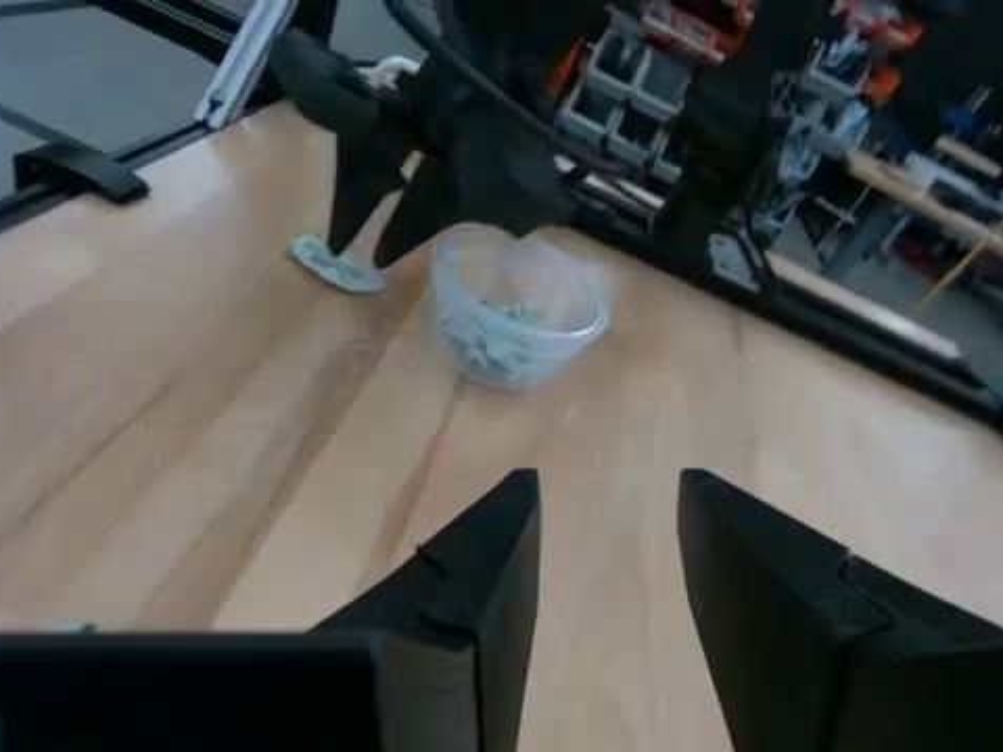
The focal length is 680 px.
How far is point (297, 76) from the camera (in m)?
0.29
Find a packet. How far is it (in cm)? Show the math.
Location: (339, 266)
Endpoints: (292, 242), (377, 291)
Size in the image = √((377 - 292)² + (291 - 242)²) = 98 px
True size ≈ 5.9 cm
Distance = focal length × true size / size in the image = 680 × 5.9 / 98 = 40.9 cm
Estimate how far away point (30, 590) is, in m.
0.21
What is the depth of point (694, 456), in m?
0.41
